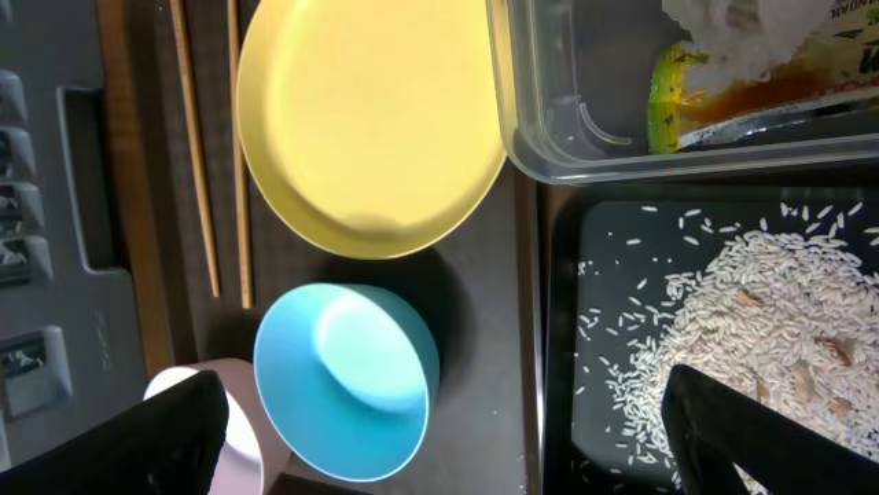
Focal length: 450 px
* **the black tray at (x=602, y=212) L/R of the fingertips:** right
* **the light blue bowl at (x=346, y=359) distance (gripper tips):** 8.9 in
* **forward reach from the gripper tips to the black tray:** 5.8 in
